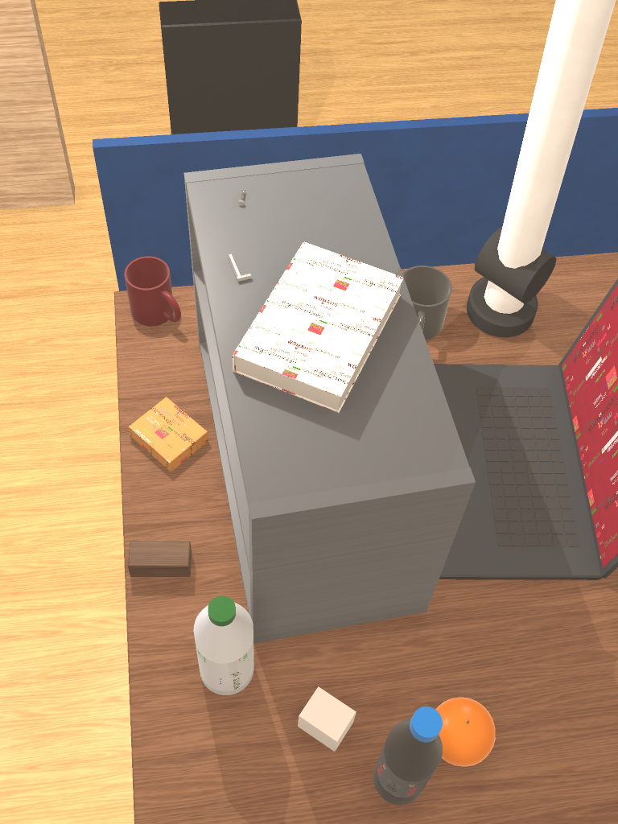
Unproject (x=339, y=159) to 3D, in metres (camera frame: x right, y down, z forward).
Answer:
(0.039, -0.322, 1.214)

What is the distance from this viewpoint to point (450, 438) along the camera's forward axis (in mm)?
985

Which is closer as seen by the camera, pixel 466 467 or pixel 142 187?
pixel 466 467

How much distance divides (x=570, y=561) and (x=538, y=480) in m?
0.125

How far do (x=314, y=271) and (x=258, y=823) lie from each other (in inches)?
24.83

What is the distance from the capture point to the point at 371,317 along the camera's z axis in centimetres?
103.3

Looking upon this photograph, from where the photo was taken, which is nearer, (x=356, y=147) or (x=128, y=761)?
(x=356, y=147)

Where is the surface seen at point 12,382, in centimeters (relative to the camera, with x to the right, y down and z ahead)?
(-77.7, -7.7, 249.4)

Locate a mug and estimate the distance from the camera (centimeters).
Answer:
[429,292], 151.0 centimeters

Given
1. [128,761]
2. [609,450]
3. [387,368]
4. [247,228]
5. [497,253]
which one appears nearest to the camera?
[387,368]

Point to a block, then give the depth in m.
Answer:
(326,718), 1.112 m

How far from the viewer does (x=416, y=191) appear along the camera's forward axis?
167.3 centimetres

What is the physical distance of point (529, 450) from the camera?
136.9 centimetres

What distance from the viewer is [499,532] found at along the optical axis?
1.293 m

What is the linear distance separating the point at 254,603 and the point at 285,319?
32.9cm

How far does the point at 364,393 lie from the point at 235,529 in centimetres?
35.2

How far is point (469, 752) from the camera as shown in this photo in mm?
1083

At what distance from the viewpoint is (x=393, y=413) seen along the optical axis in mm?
1000

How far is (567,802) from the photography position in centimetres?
111.3
